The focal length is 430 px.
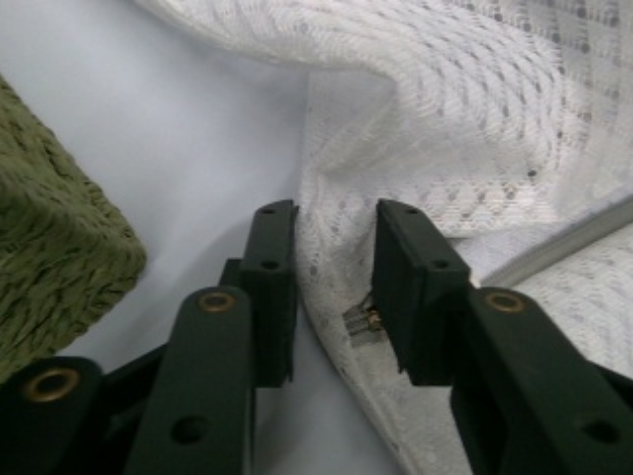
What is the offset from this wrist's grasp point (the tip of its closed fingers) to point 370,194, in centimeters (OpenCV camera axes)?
(0.6, -1.3, -0.5)

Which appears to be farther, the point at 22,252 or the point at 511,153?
the point at 511,153

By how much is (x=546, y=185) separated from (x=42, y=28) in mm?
145

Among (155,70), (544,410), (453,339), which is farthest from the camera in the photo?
(155,70)

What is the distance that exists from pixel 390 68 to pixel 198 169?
5.6 centimetres

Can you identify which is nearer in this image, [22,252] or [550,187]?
[22,252]

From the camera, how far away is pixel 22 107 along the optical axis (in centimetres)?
10.4

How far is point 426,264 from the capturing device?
0.246ft

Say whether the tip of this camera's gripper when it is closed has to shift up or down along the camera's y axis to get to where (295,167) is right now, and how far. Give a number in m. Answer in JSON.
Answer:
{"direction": "up", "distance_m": 0.020}

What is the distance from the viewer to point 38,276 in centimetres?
7.3

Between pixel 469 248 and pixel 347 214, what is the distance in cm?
3.1

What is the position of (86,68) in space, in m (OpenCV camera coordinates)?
(-0.065, -0.047, 0.118)

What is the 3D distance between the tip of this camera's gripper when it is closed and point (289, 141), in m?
0.031

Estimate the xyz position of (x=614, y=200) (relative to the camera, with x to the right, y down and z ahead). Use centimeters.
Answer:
(7.9, -1.0, 11.5)

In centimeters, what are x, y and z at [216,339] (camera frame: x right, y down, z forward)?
(-1.4, 1.5, 6.2)

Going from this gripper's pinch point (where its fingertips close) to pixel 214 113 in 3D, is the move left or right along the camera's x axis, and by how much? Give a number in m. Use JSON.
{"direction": "left", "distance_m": 0.036}

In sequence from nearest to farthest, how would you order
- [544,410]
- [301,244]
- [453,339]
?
[544,410] → [453,339] → [301,244]

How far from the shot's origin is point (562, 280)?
10.7cm

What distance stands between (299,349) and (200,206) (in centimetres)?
4.5

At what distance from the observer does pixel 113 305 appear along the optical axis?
0.103m

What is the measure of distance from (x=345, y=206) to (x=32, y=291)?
6.7 cm

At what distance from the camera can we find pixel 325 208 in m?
0.104

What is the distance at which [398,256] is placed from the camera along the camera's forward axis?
8.3cm

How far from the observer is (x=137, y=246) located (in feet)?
0.319

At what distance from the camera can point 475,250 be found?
105mm
